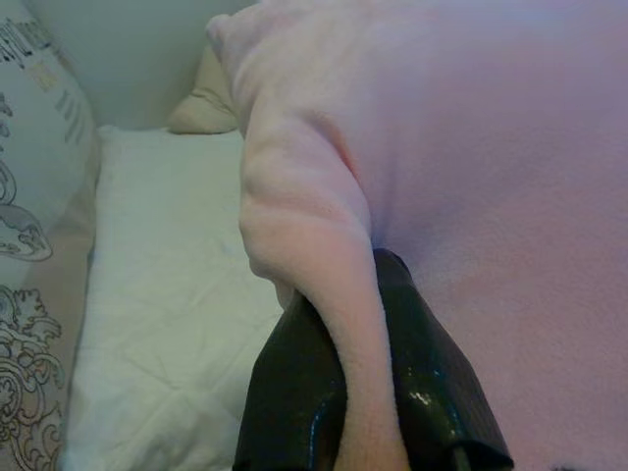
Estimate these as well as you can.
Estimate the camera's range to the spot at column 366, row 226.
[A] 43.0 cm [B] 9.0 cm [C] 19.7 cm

B

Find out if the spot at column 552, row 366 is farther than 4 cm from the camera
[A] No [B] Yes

B

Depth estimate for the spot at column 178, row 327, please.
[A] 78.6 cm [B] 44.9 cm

B

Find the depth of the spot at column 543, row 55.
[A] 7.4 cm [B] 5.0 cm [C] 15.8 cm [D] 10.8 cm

D

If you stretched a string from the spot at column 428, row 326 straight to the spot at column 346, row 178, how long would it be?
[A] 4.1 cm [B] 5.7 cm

A

